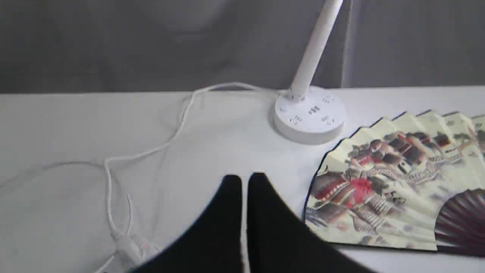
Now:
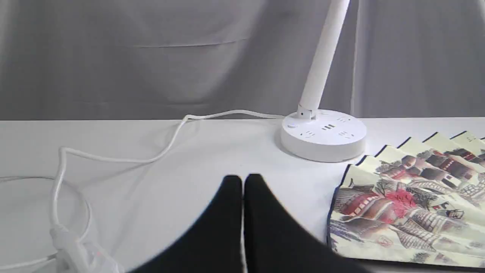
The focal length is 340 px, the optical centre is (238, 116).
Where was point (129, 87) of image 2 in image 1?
[127, 17]
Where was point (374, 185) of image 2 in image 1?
[343, 173]
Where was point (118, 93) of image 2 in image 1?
[118, 23]
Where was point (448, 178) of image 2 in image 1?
[402, 164]
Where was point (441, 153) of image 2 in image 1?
[404, 136]
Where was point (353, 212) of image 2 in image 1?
[324, 197]
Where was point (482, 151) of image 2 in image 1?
[437, 133]
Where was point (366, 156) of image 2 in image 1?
[342, 140]
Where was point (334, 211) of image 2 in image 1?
[310, 197]
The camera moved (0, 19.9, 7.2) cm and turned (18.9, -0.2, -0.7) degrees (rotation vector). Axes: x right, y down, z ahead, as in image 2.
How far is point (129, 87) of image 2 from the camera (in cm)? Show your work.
In image 1: (127, 17)
Lens distortion: small
Corrected for the turn = (127, 17) rotated by (-18.9, 0.2, 0.7) degrees = (133, 131)
Disparity in y = 131 − 87 = 44 px
Pixels from centre = 131 − 116 = 15 px
Depth = (focal length × move down − pixels from centre × move ahead) ÷ disparity = (340 × 19.9 − 15 × 7.2) ÷ 44 = (6766 − 108) ÷ 44 = 6658 ÷ 44 = 151.3 cm
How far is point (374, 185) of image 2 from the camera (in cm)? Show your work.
In image 1: (343, 173)
Lens distortion: small
Corrected for the turn = (343, 173) rotated by (-18.9, 0.2, 0.7) degrees = (356, 302)
Disparity in y = 302 − 185 = 117 px
Pixels from centre = 302 − 116 = 186 px
Depth = (focal length × move down − pixels from centre × move ahead) ÷ disparity = (340 × 19.9 − 186 × 7.2) ÷ 117 = (6766 − 1339.2) ÷ 117 = 5426.8 ÷ 117 = 46.4 cm
